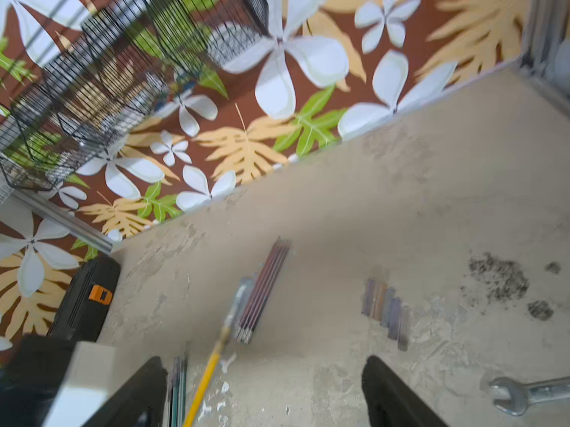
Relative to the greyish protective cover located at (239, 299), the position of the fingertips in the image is lower.
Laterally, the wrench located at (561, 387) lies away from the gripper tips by 10.6 inches to the right.
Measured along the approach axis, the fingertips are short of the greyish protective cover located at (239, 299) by 12.0 inches.
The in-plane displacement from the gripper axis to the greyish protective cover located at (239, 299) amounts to 1.7 inches to the left and 9.4 inches down.
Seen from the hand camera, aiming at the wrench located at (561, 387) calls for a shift down.
